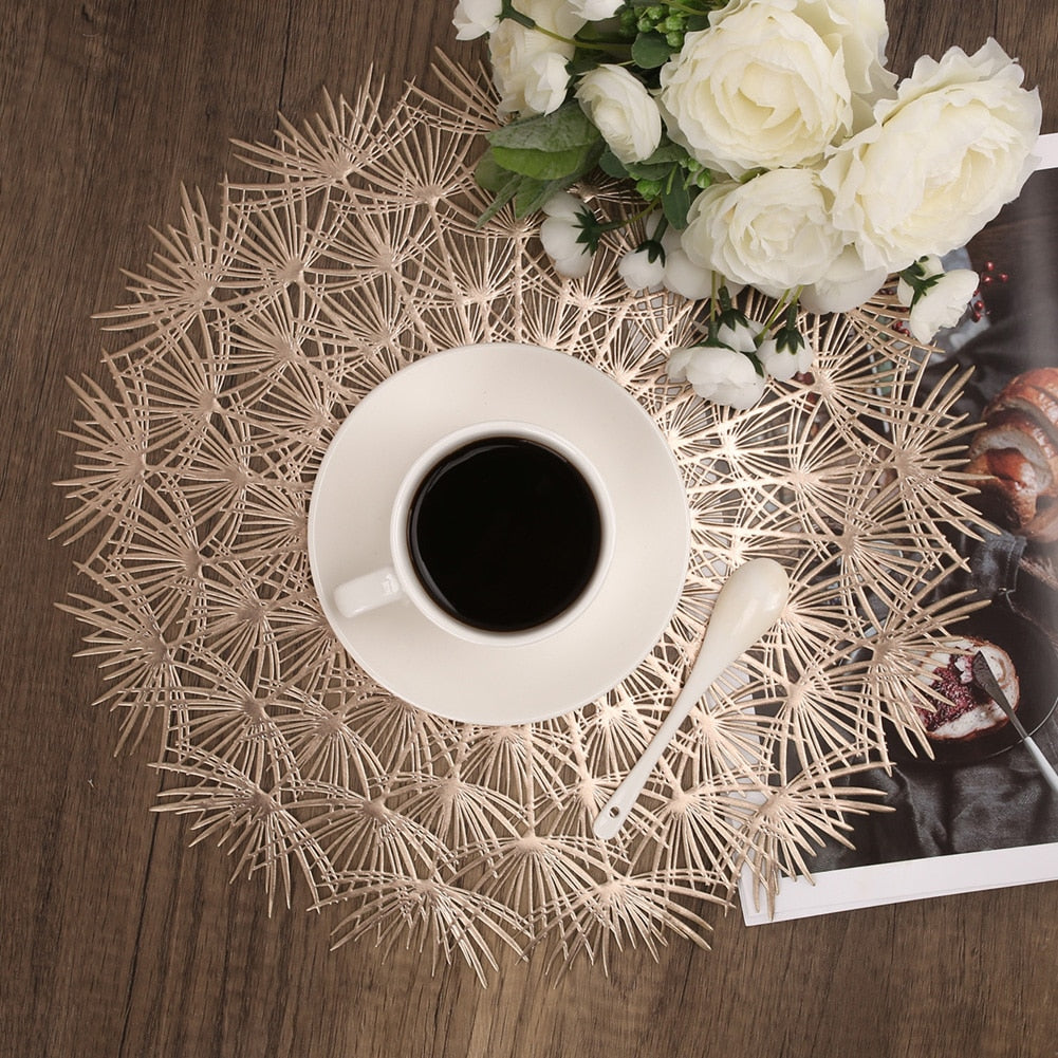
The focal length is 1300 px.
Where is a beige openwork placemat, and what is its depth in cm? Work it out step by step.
Location: (396, 766)
Edge pixels: (111, 328), (867, 804)
Size in pixels = sqrt((867 - 111)**2 + (804 - 328)**2) = 893 px
Physical size ~ 37.4 cm
Distance from the camera = focal length * physical size / size in pixels = 1300 * 37.4 / 893 = 54.4 cm
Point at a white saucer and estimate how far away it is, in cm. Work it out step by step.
Location: (458, 406)
Edge pixels: (423, 358), (579, 705)
Size in pixels = sqrt((579 - 423)**2 + (705 - 358)**2) = 380 px
Physical size ~ 14.9 cm
Distance from the camera = focal length * physical size / size in pixels = 1300 * 14.9 / 380 = 51.0 cm
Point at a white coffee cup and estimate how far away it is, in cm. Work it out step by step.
Location: (407, 562)
Edge pixels: (337, 609), (600, 477)
Size in pixels = sqrt((600 - 337)**2 + (609 - 477)**2) = 294 px
Physical size ~ 11.1 cm
Distance from the camera = focal length * physical size / size in pixels = 1300 * 11.1 / 294 = 49.1 cm
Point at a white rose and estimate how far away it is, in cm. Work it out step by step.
Location: (938, 158)
Edge pixels: (857, 246), (1020, 67)
Size in pixels = sqrt((1020 - 857)**2 + (246 - 67)**2) = 242 px
Physical size ~ 8.3 cm
Distance from the camera = focal length * physical size / size in pixels = 1300 * 8.3 / 242 = 44.6 cm
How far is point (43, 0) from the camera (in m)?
0.571
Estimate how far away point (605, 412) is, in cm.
50.7
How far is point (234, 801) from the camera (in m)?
0.549
